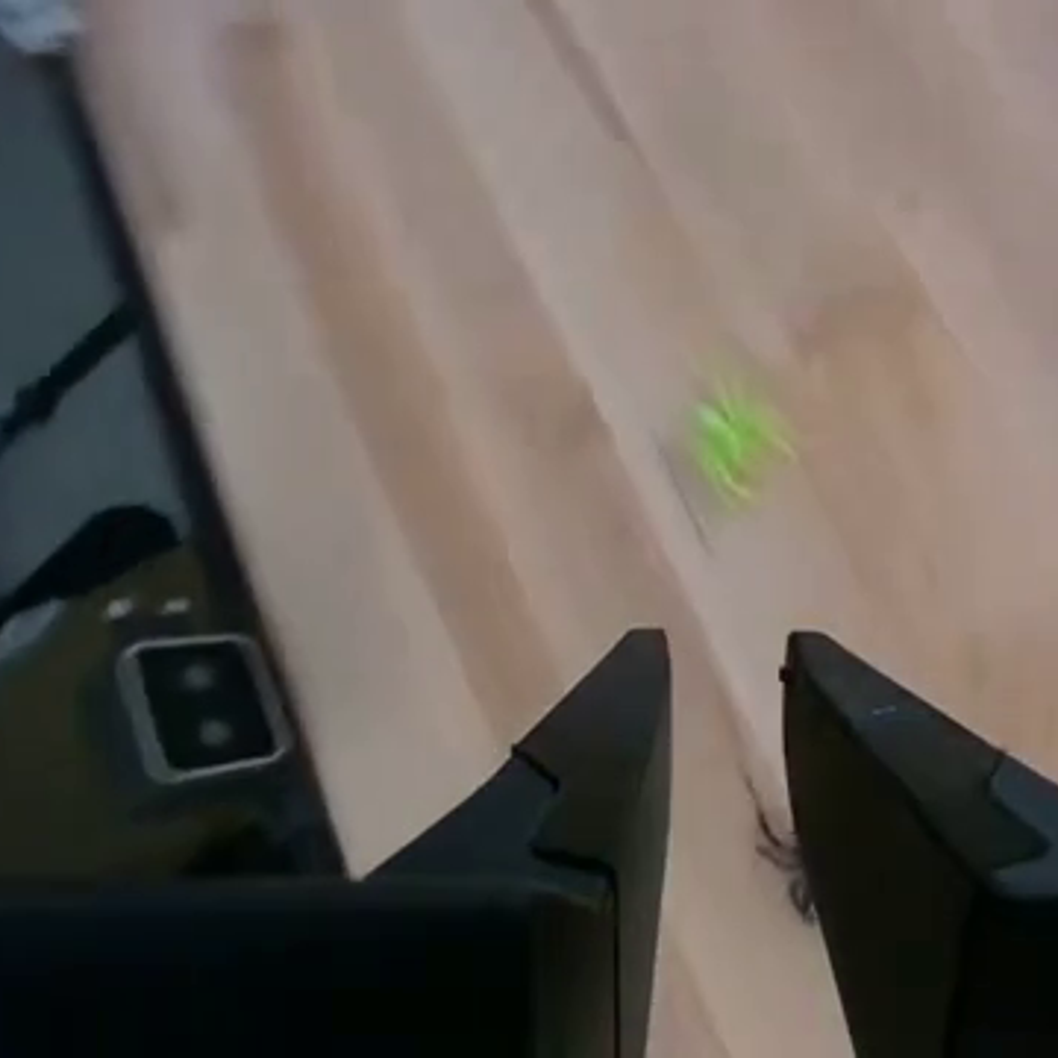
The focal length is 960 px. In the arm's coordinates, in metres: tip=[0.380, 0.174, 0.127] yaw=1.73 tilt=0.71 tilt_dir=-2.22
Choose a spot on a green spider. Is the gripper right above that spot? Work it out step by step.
Green spider: at (733, 442)
Where the gripper would land: (986, 676)
Gap right in the picture ≈ -0.060 m
Gap up in the picture ≈ 0.058 m
Picture right, in the arm's axes = (cos(yaw), sin(yaw)) = (cos(1.73), sin(1.73)) = (-0.159, 0.987)
Picture up, in the arm's axes = (-sin(yaw), cos(yaw)) = (-0.987, -0.159)
Move = gap right × picture right + gap up × picture up = -0.060 × (-0.159, 0.987) + 0.058 × (-0.987, -0.159) = (-0.048, -0.068) m
Target = tip + move = (0.380, 0.174) + (-0.048, -0.068) = (0.332, 0.106) m
Distance to move = √((-0.048)² + (-0.068)²) = 0.083 m
Lined up (within 0.02 m)? 0.083 ≥ 0.02, so no
